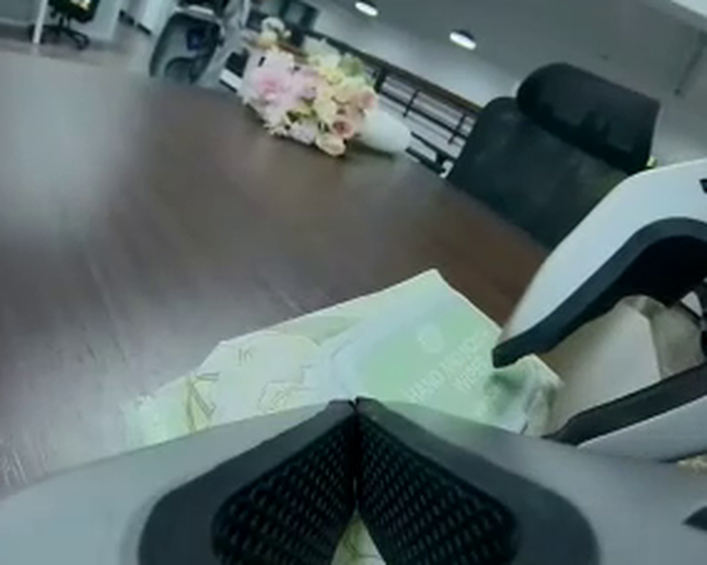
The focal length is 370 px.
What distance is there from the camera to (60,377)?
0.13 metres

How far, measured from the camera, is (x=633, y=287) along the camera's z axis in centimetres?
12.7

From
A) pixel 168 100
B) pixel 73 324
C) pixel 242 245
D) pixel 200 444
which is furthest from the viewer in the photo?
pixel 168 100

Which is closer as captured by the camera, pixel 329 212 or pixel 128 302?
pixel 128 302

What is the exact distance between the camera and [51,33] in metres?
2.77

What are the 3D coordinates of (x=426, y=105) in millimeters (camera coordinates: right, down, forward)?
(660, -1534, 3026)

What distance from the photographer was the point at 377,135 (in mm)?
704

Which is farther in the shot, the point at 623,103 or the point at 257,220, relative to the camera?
the point at 623,103

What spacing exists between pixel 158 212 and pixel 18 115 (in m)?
0.18

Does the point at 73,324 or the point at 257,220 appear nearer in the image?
the point at 73,324

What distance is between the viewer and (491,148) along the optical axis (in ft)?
2.86

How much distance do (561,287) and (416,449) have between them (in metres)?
0.08

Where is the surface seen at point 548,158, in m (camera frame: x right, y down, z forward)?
(0.464, -0.280, 0.798)

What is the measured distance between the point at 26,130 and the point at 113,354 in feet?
0.79

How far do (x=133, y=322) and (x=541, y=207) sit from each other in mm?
842

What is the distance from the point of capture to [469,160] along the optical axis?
0.90 m

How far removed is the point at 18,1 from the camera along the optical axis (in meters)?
2.37

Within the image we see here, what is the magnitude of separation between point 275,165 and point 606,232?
36.7cm

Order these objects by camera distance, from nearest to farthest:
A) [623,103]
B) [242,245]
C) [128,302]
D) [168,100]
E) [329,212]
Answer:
[128,302] → [242,245] → [329,212] → [168,100] → [623,103]

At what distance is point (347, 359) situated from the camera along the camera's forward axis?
0.456 ft

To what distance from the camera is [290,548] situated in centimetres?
7.9

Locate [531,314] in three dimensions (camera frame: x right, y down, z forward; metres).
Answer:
(0.066, 0.013, 0.135)

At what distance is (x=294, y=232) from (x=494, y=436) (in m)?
0.25
